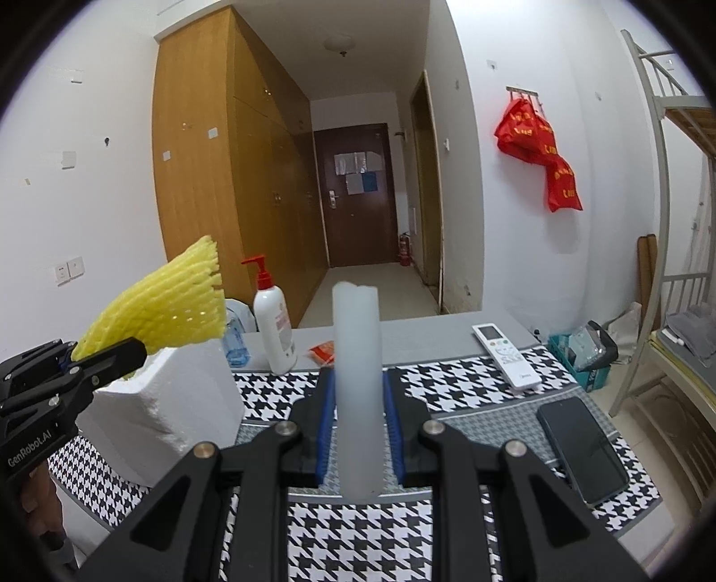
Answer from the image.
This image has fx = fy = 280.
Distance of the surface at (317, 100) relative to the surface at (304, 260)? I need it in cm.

About 248.7 centimeters, straight-line.

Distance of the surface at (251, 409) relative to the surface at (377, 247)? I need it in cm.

About 367.7 centimeters, straight-line.

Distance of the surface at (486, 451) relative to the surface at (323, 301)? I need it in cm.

About 277.3 centimeters, straight-line.

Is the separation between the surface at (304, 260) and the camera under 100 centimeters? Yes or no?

No

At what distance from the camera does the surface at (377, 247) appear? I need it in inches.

Looks like 153.0 inches.

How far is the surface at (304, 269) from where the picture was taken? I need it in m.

The camera is 2.665 meters from the surface at (304, 269).

